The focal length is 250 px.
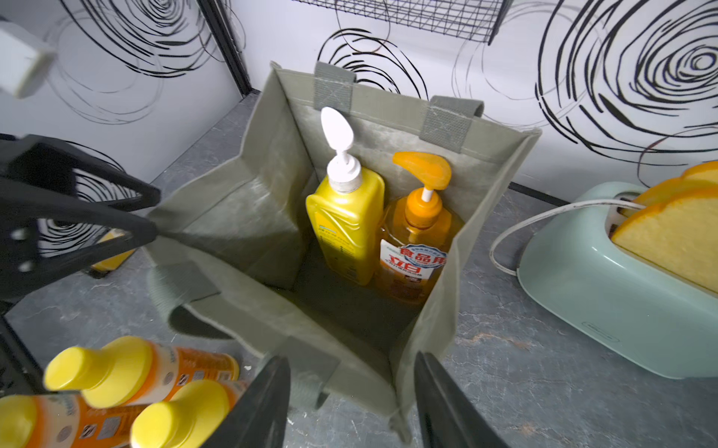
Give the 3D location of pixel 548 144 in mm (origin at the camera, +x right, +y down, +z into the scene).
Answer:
(361, -134, 459)

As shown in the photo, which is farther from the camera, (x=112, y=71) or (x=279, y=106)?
(x=112, y=71)

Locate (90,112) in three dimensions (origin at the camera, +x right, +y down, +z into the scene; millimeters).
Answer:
(-549, -217, 526)

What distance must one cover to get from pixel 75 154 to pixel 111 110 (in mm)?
508

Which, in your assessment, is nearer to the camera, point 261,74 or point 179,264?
point 179,264

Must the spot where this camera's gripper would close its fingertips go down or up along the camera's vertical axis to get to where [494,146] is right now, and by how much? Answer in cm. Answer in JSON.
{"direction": "up", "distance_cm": 10.7}

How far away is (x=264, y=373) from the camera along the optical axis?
0.08 metres

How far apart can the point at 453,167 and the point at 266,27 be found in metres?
0.64

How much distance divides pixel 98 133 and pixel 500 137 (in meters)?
0.77

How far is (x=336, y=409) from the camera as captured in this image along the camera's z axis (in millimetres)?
362

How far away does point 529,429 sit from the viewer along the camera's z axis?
33.3 centimetres

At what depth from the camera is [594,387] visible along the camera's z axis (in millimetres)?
348

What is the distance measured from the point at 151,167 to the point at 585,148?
0.96 meters

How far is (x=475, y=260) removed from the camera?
17.67 inches

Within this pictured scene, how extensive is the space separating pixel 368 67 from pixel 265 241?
17.27 inches

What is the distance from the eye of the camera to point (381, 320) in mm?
404

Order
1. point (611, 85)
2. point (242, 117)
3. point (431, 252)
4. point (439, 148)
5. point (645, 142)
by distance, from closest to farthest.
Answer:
point (439, 148), point (431, 252), point (611, 85), point (645, 142), point (242, 117)

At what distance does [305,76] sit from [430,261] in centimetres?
21.8

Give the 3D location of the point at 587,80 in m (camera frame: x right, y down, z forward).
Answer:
(0.348, -0.196, 0.369)

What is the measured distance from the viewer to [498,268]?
17.28 inches

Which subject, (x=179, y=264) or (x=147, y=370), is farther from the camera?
(x=147, y=370)

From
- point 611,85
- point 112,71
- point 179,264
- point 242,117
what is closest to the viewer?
point 179,264

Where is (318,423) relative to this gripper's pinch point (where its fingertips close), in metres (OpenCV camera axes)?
(-0.048, 0.214, 0.260)

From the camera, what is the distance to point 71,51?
1.551 ft

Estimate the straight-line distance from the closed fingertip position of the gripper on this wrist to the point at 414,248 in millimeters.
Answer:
181

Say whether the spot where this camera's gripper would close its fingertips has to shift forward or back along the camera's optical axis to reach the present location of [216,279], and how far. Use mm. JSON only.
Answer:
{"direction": "forward", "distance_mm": 115}

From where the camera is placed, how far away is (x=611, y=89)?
1.184ft
